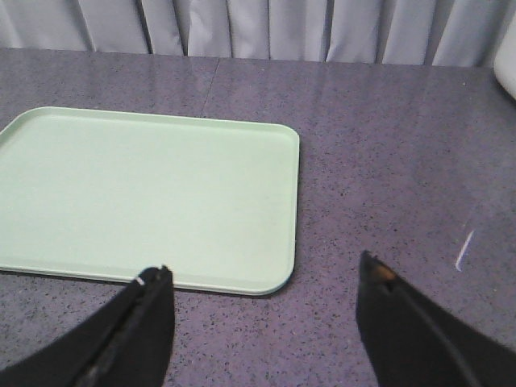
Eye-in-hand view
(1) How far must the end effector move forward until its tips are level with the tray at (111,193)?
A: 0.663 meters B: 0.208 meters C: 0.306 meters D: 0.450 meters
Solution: C
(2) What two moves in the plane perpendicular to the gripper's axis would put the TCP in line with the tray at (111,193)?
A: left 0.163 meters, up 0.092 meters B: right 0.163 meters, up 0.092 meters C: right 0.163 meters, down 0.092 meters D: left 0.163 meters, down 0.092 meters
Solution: D
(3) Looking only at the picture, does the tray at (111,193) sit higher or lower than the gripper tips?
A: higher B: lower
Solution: A
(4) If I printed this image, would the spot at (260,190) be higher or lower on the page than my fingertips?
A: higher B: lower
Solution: A
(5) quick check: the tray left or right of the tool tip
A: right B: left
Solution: B
